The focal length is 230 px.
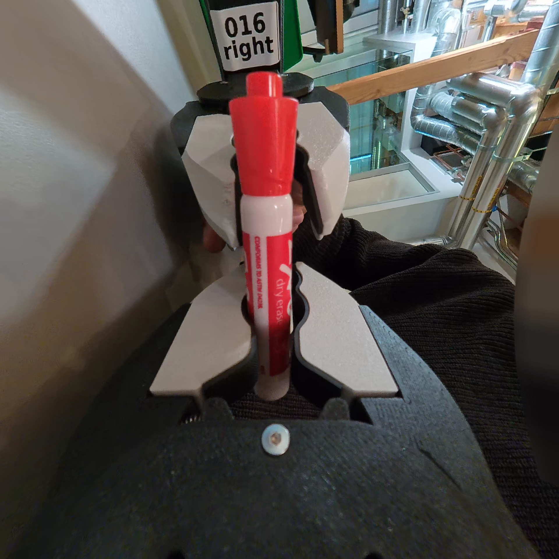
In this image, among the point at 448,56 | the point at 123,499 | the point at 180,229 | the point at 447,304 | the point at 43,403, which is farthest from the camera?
the point at 448,56

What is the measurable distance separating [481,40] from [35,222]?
448.6cm

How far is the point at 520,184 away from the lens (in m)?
2.176

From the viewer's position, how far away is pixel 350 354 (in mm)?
74

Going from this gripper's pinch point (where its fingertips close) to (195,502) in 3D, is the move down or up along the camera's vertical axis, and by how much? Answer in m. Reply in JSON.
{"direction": "down", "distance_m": 0.048}

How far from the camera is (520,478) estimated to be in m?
0.183

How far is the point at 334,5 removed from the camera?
117.9cm

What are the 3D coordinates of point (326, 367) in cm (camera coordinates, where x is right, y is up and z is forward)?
(1.4, -2.6, 6.9)

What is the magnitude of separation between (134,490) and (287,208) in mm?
72

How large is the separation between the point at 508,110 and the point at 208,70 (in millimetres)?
2844

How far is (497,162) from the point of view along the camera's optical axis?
7.050ft

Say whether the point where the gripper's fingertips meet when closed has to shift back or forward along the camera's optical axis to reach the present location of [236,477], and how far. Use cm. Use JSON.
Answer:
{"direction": "back", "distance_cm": 10.0}

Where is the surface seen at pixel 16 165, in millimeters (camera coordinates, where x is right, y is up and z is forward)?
(-82, 35, 73)

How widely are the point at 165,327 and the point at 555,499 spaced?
29.8cm

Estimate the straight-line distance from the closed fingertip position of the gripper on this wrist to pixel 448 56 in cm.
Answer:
326.9

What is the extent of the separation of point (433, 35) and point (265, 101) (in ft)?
15.665

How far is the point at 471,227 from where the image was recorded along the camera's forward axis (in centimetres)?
267.7

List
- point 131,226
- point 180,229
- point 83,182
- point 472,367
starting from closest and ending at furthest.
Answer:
point 83,182 < point 131,226 < point 180,229 < point 472,367

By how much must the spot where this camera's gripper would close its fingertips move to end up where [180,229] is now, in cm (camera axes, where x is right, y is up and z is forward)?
(-6.5, 2.4, 1.2)

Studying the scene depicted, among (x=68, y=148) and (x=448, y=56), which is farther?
(x=448, y=56)

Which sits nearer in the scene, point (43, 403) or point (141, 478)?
point (141, 478)

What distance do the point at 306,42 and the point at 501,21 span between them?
2.608m

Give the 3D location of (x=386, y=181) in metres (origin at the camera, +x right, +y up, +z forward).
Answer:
(1.664, 1.523, 3.658)

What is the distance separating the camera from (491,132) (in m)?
2.143

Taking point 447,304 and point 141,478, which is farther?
point 447,304

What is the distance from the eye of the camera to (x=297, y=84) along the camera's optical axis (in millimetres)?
139

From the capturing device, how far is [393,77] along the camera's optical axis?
2.283 meters
